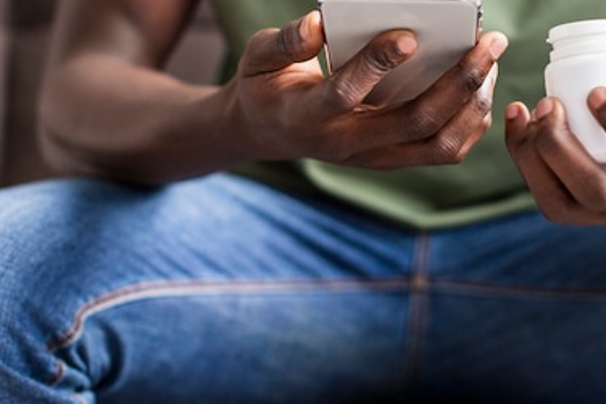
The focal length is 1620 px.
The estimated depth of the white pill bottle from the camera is 74.9 centimeters.
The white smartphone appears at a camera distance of 73.7 centimeters.
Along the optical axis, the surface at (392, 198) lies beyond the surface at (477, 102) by 25.4 centimeters.
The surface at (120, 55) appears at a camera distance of 102.6 centimeters.
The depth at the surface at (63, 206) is 91.2 centimeters.
